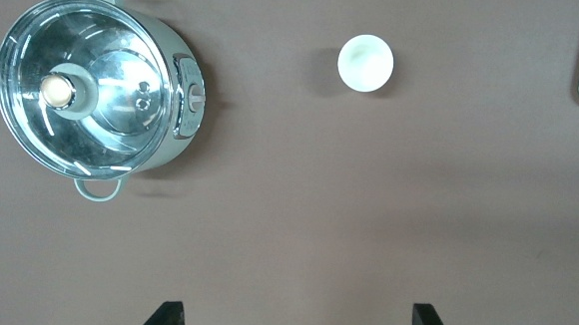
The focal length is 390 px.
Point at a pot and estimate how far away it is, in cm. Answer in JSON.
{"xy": [83, 85], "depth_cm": 47.5}
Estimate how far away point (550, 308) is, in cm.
68.0
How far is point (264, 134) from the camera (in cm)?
64.5
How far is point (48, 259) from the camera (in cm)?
70.8
